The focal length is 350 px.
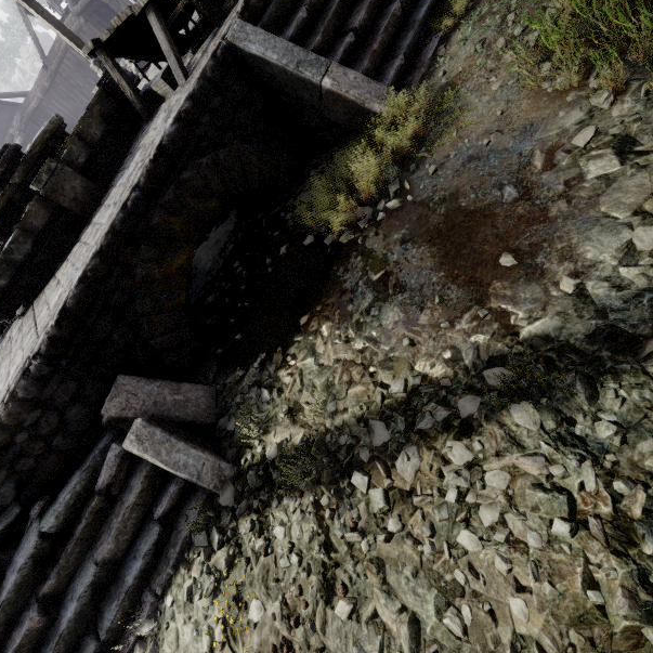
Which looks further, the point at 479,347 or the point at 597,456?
the point at 479,347

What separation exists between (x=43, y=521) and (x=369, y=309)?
3.76 m

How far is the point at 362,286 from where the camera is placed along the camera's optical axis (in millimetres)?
3255

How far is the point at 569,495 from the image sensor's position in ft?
5.56

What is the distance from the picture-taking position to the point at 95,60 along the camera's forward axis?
37.6ft

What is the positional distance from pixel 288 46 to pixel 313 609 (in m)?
5.30

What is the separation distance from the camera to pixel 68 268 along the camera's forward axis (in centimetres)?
513

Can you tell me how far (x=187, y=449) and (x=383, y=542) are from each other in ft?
6.88

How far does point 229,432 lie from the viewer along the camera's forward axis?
3649mm

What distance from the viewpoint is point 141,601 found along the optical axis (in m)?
3.31

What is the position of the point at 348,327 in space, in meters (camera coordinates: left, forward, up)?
(-0.20, 3.16, -0.01)

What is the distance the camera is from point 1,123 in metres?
31.6

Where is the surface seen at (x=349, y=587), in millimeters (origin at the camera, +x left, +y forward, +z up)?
(-150, 2200, -1683)

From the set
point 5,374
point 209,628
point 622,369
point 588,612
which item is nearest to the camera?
point 588,612

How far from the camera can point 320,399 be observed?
3004 millimetres

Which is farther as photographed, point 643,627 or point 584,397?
point 584,397

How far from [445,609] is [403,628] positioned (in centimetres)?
29

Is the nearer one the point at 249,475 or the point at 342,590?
the point at 342,590

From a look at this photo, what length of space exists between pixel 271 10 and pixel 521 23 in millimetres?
2722

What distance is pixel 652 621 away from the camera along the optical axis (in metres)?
1.37

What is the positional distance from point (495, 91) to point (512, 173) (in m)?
1.08

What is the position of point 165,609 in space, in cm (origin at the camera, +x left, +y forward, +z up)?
(149, 319, -262)

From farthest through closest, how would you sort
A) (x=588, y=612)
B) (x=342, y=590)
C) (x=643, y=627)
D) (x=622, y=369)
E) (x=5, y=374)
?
(x=5, y=374)
(x=342, y=590)
(x=622, y=369)
(x=588, y=612)
(x=643, y=627)
